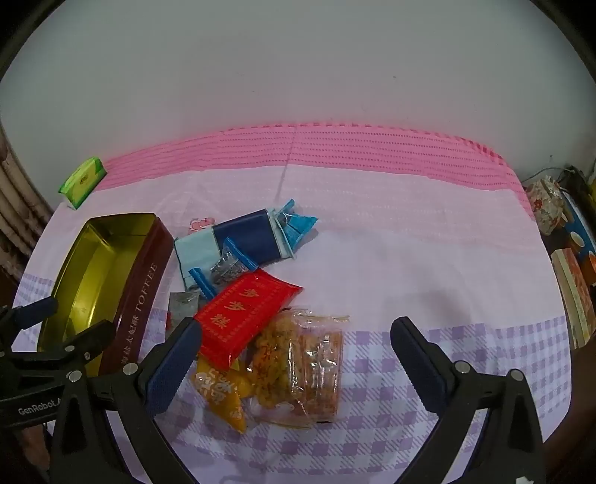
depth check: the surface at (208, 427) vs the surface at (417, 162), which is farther surface at (417, 162)
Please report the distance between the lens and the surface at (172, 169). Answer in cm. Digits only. 37.0
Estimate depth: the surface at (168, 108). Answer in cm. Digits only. 37.5
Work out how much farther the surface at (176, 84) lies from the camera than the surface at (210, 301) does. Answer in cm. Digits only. 14.0
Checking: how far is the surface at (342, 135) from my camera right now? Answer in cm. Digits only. 37.3
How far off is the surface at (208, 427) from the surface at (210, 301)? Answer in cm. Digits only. 11.6
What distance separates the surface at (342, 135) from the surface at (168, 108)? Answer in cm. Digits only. 37.4
